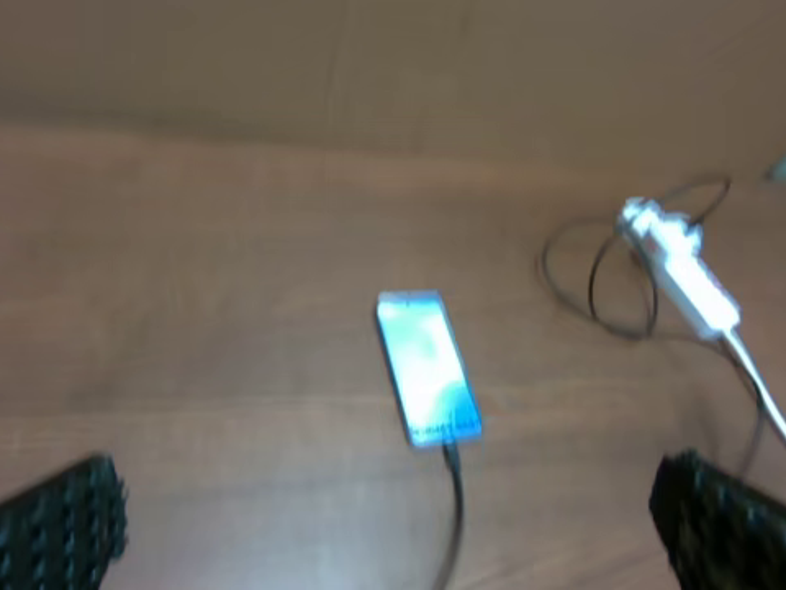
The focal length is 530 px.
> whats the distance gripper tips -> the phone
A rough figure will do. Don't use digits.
Forty-two centimetres.
